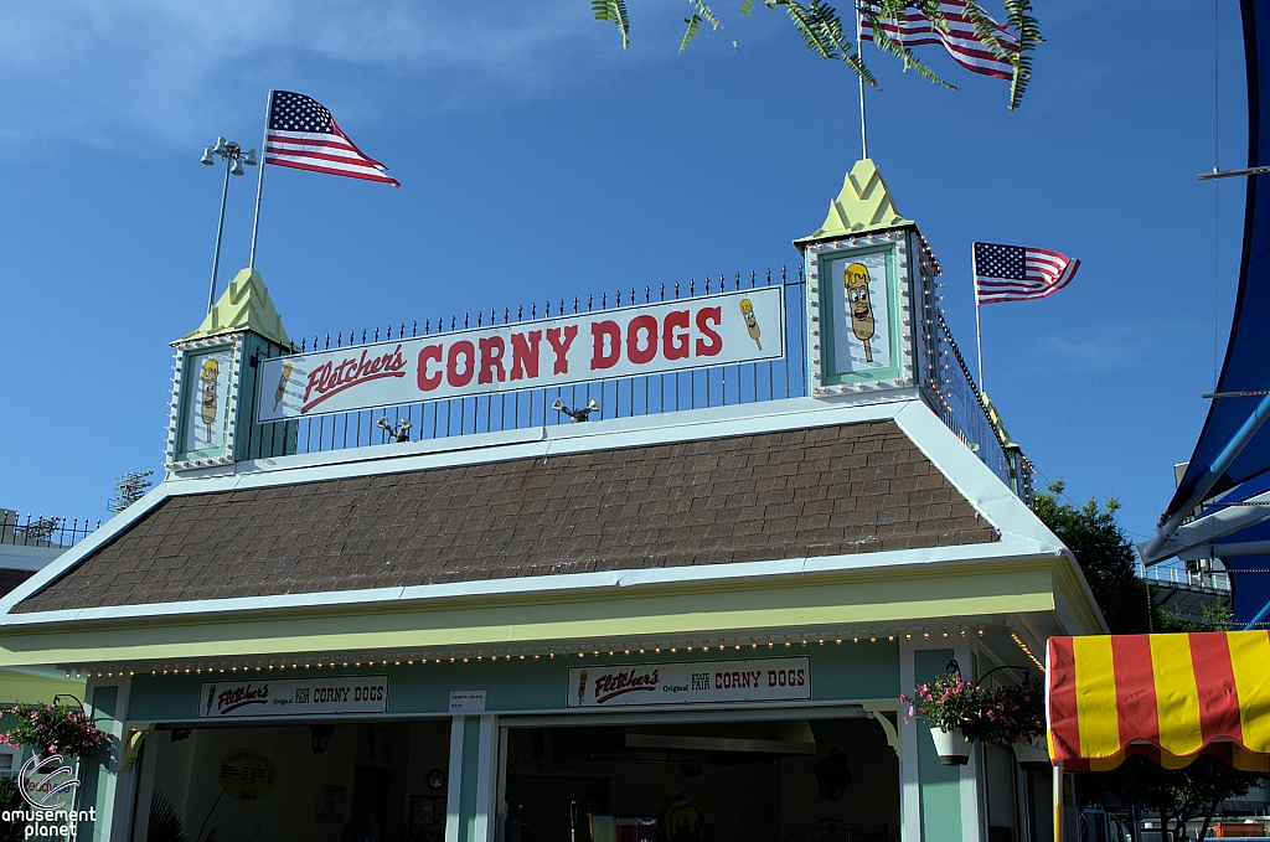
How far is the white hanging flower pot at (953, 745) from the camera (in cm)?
855.5
